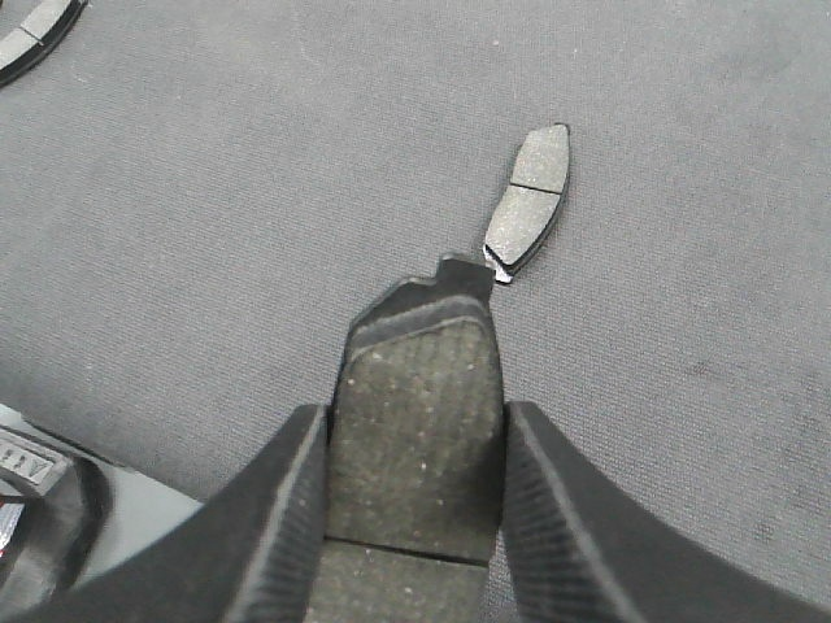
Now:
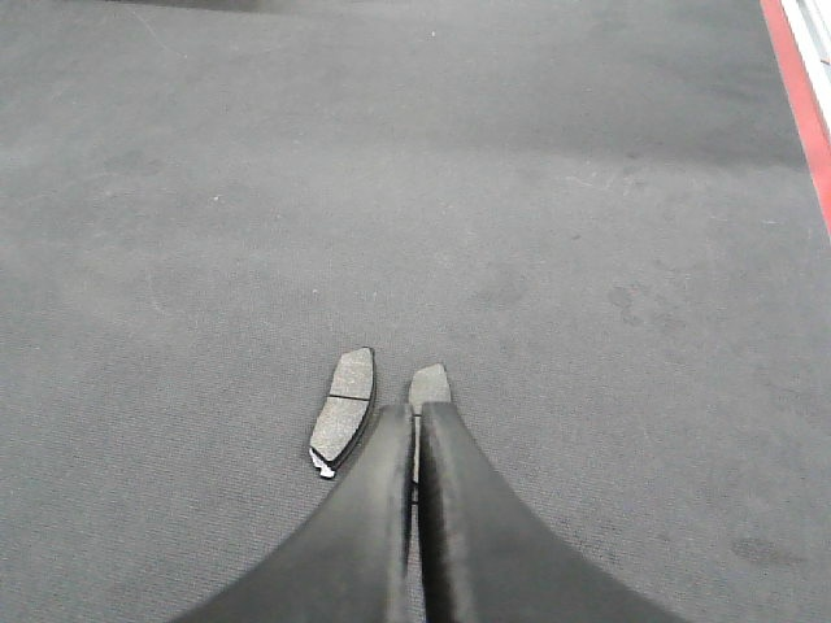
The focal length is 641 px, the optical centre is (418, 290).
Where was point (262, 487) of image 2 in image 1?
hidden
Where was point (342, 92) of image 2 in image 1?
out of view
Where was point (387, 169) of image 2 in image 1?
out of view
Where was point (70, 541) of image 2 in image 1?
[223, 316]
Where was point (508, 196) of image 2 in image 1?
out of view
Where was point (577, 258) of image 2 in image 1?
out of view
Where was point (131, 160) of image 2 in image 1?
out of view
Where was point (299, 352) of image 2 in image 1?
[474, 124]
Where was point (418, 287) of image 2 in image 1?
[638, 43]
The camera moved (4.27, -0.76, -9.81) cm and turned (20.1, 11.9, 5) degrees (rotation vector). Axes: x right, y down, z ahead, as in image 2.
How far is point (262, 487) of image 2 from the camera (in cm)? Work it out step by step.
Match in image 1: hidden, so can't triangulate
Depth by eye ≈ 46.1 cm
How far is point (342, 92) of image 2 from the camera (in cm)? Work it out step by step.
Match in image 1: out of view, so can't triangulate
Depth by eye ≈ 81.9 cm
